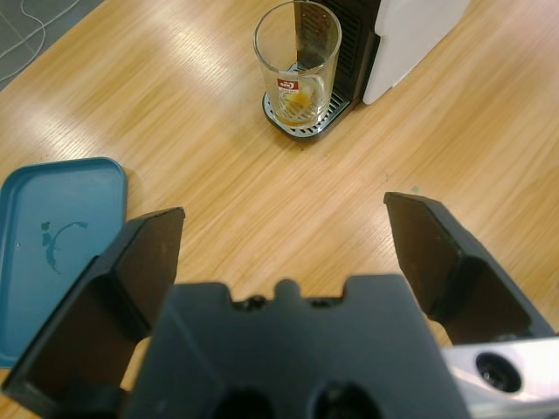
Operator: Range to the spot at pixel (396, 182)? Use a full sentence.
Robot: The distance from the camera to the spot at pixel (396, 182) is 291 millimetres.
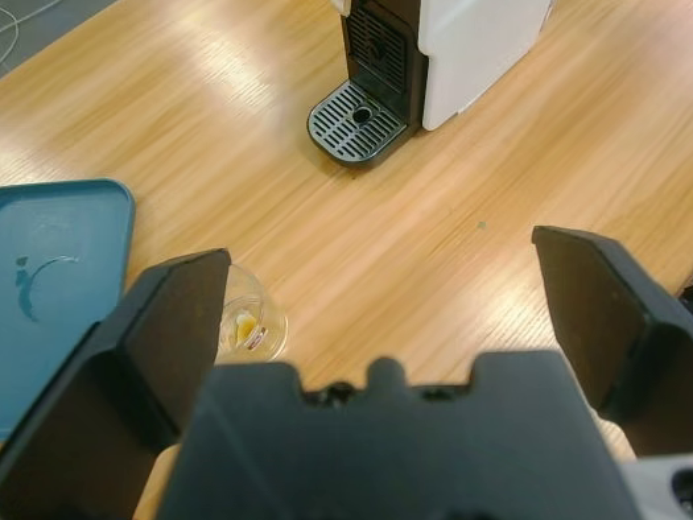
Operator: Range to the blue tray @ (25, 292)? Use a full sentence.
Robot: The distance from the camera to the blue tray @ (25, 292) is 385 millimetres.
